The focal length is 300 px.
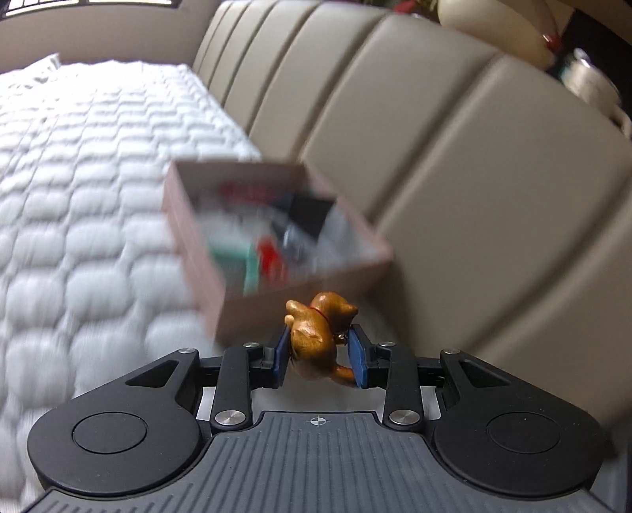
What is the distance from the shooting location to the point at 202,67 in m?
0.830

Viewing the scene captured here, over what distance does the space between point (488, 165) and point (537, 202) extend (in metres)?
0.060

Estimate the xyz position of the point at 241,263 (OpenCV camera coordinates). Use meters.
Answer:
(-0.071, 0.004, 0.275)

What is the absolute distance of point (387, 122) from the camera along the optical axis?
32.2cm

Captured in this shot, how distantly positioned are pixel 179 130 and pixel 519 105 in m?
0.564

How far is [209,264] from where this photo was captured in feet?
0.704

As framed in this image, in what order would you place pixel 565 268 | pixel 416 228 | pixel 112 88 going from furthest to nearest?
pixel 112 88 > pixel 416 228 > pixel 565 268

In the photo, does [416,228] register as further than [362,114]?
No

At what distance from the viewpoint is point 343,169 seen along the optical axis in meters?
0.384

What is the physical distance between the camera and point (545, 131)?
0.623 ft

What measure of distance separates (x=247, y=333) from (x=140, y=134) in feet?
1.431

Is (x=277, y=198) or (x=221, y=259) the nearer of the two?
(x=221, y=259)

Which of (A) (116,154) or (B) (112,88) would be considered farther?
(B) (112,88)

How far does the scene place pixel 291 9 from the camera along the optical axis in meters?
0.458

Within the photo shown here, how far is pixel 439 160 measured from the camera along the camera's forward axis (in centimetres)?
27.9

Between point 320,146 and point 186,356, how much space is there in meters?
0.386

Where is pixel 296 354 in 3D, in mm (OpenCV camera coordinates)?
(-9, 42, 127)

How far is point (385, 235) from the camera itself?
0.341 m

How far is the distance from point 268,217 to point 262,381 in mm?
271

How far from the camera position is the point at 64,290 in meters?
0.199

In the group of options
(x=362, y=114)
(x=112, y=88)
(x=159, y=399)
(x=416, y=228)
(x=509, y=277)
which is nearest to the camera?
(x=159, y=399)

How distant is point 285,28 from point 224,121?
25.7cm

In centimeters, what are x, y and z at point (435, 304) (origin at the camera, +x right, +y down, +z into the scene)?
(12.6, 4.8, 29.4)
